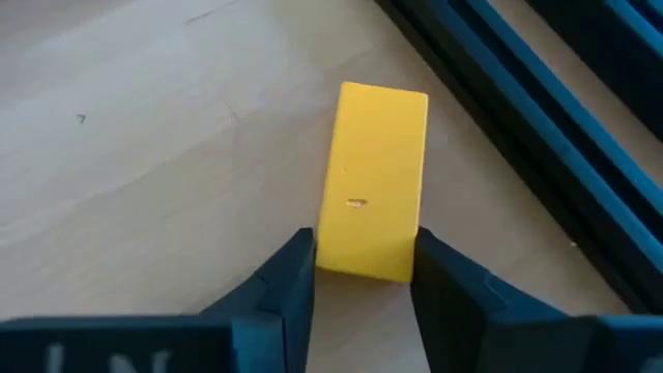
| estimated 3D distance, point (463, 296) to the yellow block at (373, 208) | 0.039m. |
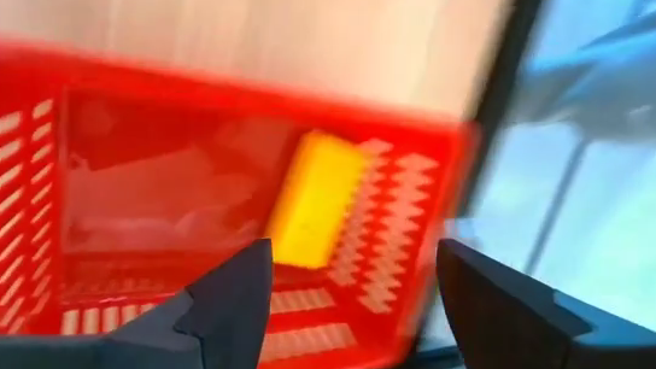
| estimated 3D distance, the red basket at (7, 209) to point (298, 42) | 0.129m. |
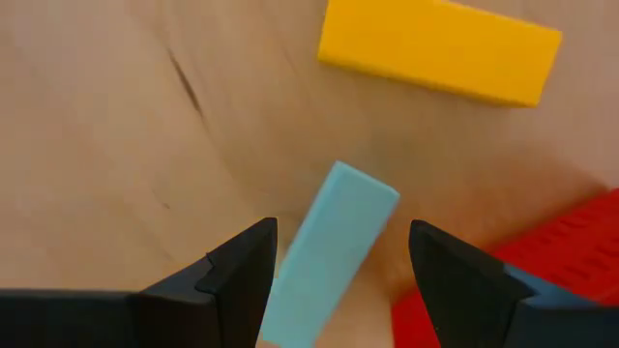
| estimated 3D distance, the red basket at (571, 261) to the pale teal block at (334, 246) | 0.101m. |
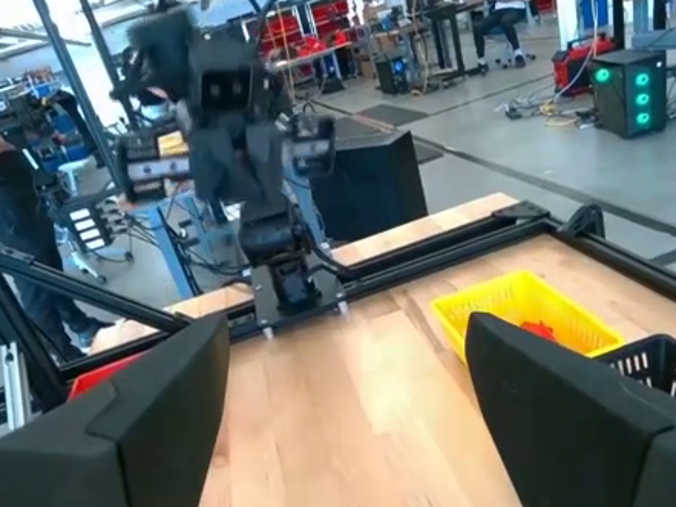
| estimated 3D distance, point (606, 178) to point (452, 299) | 2.798m. |
